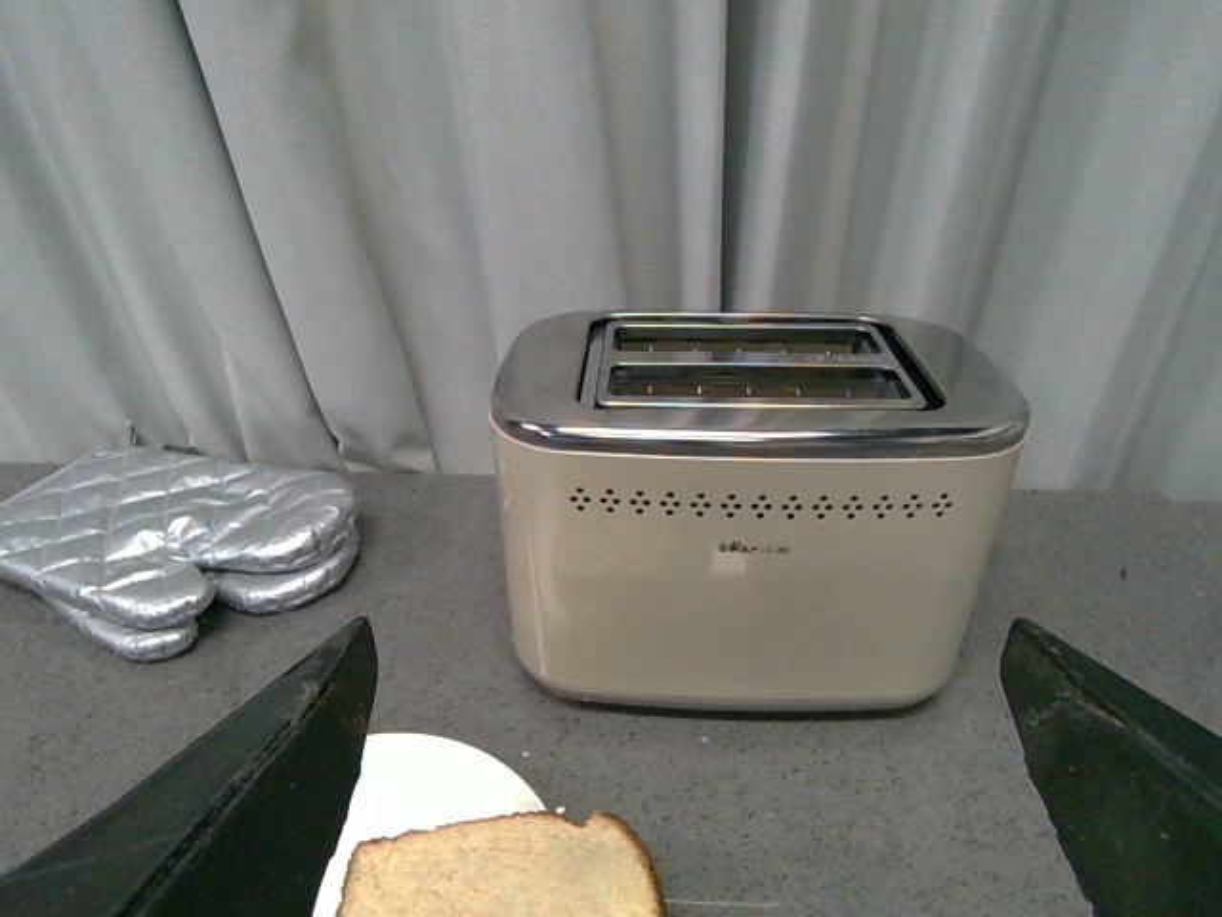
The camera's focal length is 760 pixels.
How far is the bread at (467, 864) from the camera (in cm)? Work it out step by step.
Actual span ≈ 13.1 cm
Edges: (350, 864), (650, 864)
Apparent span = 650 - 350 = 300 px
Depth = focal length × actual span / apparent span = 760 × 13.1 / 300 = 33.2 cm
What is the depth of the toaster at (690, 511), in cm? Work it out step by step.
Actual span ≈ 23.4 cm
Edges: (501, 511), (1001, 511)
Apparent span = 1001 - 501 = 500 px
Depth = focal length × actual span / apparent span = 760 × 23.4 / 500 = 35.6 cm
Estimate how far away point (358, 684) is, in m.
0.093
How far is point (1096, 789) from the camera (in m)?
0.082
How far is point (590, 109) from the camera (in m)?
0.481
